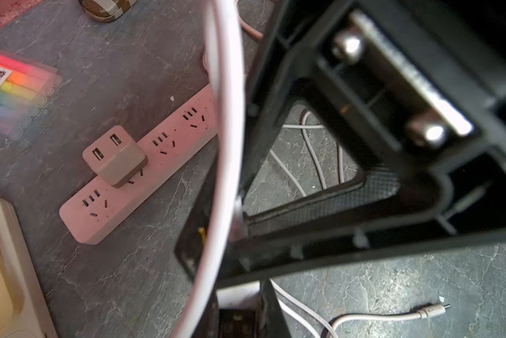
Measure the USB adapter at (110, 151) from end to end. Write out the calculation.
Real size ≈ 4.5 cm
Edges: (98, 138), (132, 177)
Size in pixels = √((132 - 98)² + (177 - 138)²) = 52 px
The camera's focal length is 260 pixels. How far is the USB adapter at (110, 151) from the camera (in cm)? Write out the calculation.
Depth = focal length · real size / size in pixels = 260 · 4.5 / 52 = 22.5 cm
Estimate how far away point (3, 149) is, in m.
0.305
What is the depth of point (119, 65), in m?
0.358
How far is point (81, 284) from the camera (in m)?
0.249
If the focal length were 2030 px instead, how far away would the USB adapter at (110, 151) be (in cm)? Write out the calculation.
Depth = focal length · real size / size in pixels = 2030 · 4.5 / 52 = 175.7 cm
